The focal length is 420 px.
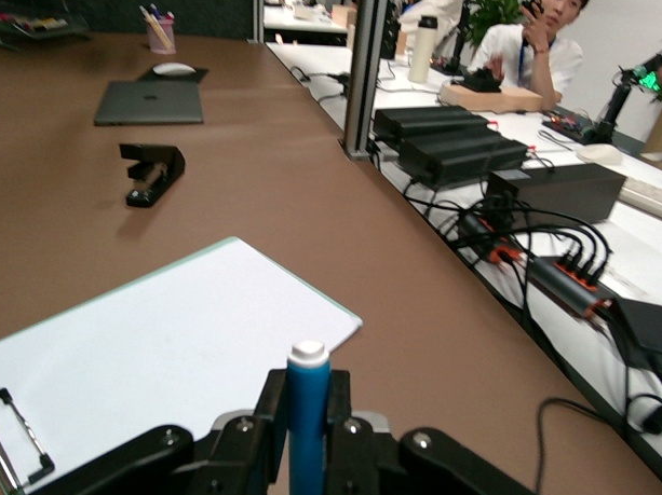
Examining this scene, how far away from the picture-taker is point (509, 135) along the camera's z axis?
1057 millimetres

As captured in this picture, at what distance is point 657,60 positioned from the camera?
916mm

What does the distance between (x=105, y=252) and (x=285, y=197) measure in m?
0.269

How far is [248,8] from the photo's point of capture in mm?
1716

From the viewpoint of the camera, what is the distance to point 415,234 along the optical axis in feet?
1.995

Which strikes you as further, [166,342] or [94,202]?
[94,202]

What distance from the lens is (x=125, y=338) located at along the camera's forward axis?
400 millimetres

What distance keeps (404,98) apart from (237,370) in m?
1.079

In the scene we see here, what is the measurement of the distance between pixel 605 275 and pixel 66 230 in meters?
0.734

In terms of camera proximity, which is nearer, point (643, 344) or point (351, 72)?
point (643, 344)

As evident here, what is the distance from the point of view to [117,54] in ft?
4.429

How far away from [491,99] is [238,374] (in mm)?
1137

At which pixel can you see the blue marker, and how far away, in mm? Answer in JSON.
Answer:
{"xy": [308, 416], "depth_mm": 148}

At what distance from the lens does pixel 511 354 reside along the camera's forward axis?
0.430 m

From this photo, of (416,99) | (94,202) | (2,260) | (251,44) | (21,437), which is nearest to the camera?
(21,437)

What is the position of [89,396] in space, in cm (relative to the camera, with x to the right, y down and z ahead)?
(-19.9, 12.3, 34.5)

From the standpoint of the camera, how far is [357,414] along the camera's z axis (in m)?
0.137

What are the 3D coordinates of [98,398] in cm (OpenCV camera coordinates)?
(-19.1, 12.4, 34.4)
